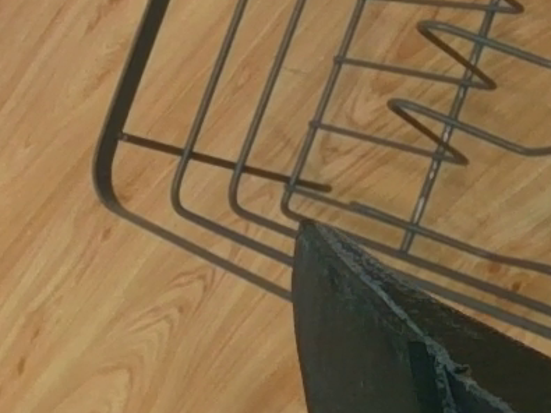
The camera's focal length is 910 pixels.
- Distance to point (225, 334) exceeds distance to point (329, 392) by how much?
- Estimated 31.0 cm.
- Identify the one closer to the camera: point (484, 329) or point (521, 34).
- Point (484, 329) is in front.
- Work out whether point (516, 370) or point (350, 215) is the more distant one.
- Point (350, 215) lies farther out.
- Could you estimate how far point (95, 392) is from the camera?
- About 48.0 cm.
